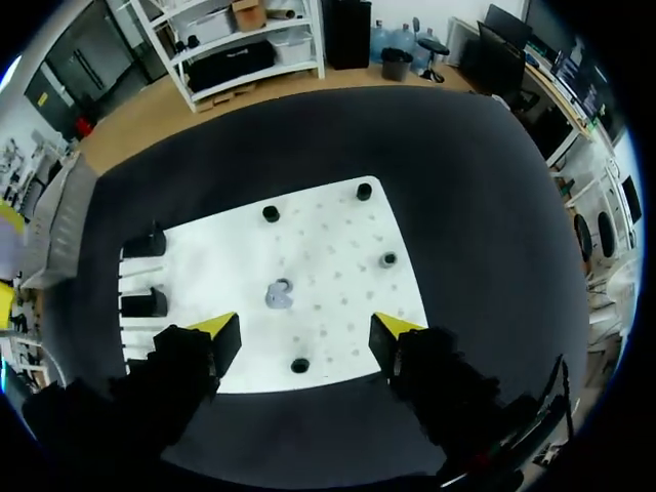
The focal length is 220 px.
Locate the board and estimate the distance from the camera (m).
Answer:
(338, 235), 0.173 m

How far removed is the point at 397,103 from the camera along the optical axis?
0.237 metres

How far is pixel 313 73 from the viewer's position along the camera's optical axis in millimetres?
1480

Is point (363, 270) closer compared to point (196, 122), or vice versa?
point (363, 270)

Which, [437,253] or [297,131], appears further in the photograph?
[297,131]

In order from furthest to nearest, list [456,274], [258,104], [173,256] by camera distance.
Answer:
[258,104] → [173,256] → [456,274]

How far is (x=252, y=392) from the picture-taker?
0.134 m

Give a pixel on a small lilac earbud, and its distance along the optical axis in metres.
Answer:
(278, 295), 0.129 metres

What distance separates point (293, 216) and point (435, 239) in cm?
12.6

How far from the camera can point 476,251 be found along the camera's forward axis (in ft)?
0.533

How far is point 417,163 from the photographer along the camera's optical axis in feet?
0.653

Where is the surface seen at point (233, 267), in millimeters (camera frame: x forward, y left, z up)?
(171, 67, -23)

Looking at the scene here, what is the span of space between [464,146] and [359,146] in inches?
5.64

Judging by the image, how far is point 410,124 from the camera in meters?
0.220

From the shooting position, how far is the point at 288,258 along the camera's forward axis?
0.557 ft

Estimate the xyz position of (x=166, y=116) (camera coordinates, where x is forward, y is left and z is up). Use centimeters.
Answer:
(151.3, 145.1, 121.5)

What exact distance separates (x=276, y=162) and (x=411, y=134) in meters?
0.159

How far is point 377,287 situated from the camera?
0.156m

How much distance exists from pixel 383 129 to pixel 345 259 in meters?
0.162
